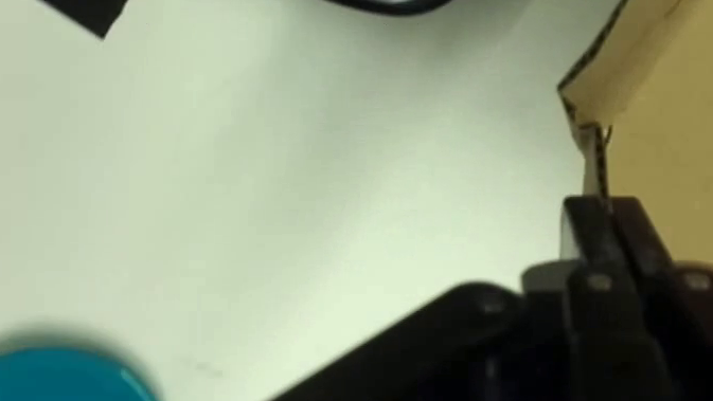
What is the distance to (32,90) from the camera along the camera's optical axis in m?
0.359

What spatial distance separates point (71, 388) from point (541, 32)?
28.0 cm

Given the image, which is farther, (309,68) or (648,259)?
(309,68)

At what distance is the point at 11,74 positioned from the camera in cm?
35.7

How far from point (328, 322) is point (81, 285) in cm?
11.7

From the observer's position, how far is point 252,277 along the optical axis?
385mm

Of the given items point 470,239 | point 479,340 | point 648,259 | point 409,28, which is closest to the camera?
point 479,340

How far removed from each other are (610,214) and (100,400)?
12.45 inches

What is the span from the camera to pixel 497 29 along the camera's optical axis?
345mm

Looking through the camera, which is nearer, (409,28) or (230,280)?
(409,28)

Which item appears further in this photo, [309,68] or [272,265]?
[272,265]

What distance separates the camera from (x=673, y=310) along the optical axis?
118mm

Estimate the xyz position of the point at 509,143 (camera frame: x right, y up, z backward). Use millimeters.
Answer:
(72, 27, -361)

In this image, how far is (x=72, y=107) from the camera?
36.1 centimetres

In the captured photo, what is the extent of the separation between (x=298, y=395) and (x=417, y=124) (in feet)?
0.872

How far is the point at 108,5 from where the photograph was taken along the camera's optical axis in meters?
0.346

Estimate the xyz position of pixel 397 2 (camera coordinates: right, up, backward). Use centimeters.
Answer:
(1.7, 8.3, -32.0)

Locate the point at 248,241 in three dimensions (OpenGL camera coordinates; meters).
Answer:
(-0.050, -0.019, -0.379)

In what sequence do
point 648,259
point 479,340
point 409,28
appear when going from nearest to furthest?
point 479,340 < point 648,259 < point 409,28

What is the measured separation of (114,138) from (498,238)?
0.602 feet

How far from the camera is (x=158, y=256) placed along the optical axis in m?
0.382

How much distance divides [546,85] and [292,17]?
4.70 inches

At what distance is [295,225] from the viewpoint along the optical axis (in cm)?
37.6
